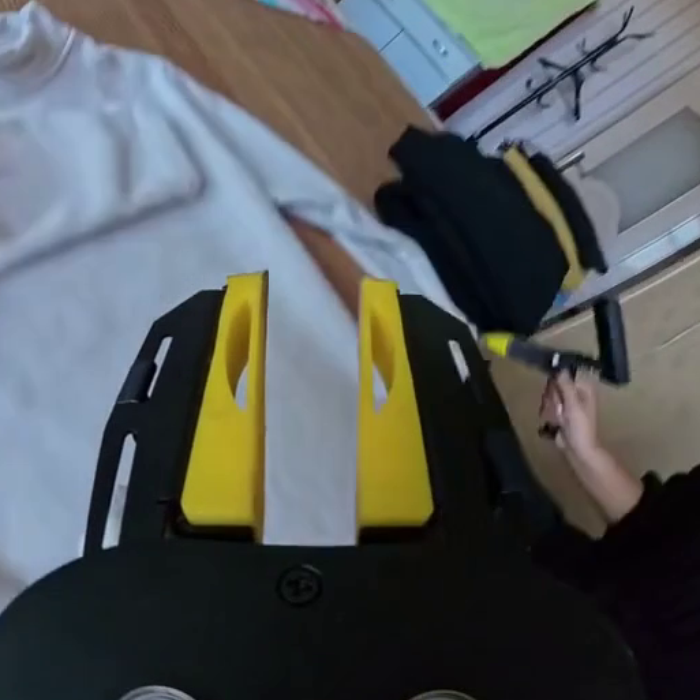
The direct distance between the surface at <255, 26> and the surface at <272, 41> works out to 4.3 centimeters.
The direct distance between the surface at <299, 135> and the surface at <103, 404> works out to 43.9 centimeters.
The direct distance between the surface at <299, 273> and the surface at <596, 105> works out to 225.4 centimeters.
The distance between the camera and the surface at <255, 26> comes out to 50.8 centimeters.
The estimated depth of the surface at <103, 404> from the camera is 17.7 centimeters.
